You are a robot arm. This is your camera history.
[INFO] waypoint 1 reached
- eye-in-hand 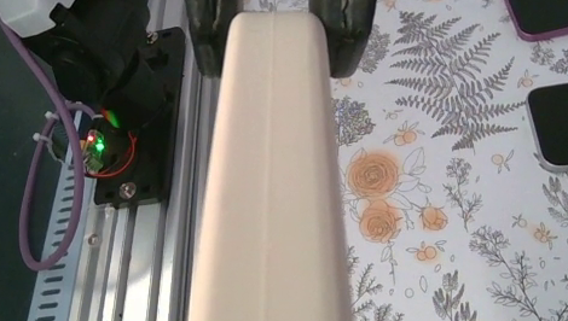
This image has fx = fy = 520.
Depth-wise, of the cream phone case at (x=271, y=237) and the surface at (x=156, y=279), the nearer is the cream phone case at (x=271, y=237).
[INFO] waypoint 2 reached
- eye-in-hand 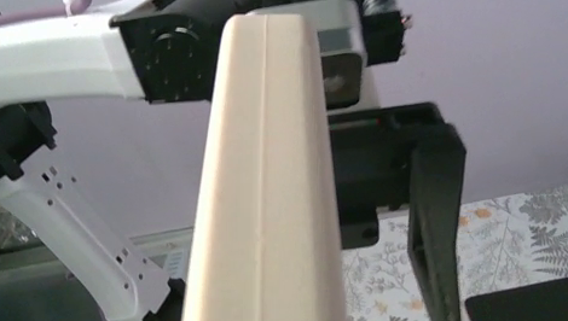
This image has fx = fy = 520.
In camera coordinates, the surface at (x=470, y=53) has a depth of 710mm.
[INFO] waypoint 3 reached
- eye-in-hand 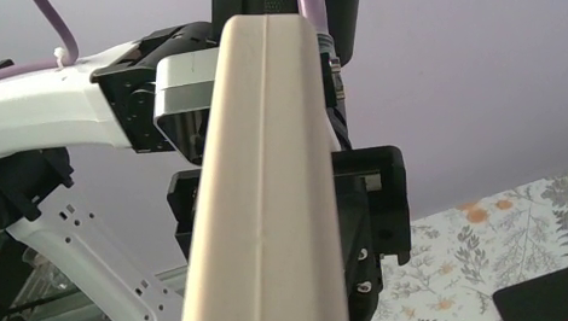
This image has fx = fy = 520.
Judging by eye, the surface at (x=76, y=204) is 489mm from the camera.
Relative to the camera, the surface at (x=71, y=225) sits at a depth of 477mm.
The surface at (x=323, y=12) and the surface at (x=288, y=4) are 26mm apart.
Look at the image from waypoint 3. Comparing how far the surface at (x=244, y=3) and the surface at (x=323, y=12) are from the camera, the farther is the surface at (x=244, y=3).
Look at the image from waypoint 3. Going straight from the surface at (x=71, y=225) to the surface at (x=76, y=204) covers 22mm.
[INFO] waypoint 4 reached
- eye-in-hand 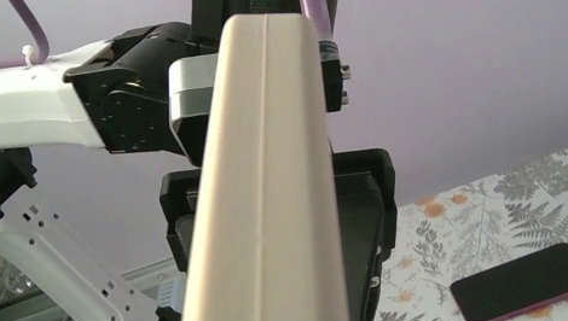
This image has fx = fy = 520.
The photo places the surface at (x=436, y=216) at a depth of 740mm.
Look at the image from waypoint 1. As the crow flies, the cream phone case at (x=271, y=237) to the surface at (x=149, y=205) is 420mm.
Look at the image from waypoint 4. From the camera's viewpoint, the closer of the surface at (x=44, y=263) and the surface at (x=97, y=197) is the surface at (x=44, y=263).
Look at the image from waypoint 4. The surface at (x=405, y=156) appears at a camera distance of 814mm.
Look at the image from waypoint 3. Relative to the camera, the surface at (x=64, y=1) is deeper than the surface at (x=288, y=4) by 449mm.
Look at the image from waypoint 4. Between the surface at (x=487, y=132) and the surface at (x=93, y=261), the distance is 597mm.
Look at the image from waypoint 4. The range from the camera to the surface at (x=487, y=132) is 800mm.
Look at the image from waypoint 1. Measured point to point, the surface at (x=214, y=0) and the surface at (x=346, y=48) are 19mm apart.
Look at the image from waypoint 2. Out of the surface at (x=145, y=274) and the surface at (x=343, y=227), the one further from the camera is the surface at (x=145, y=274).
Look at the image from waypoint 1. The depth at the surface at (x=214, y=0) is 69mm.
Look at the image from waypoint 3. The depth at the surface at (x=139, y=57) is 323mm.
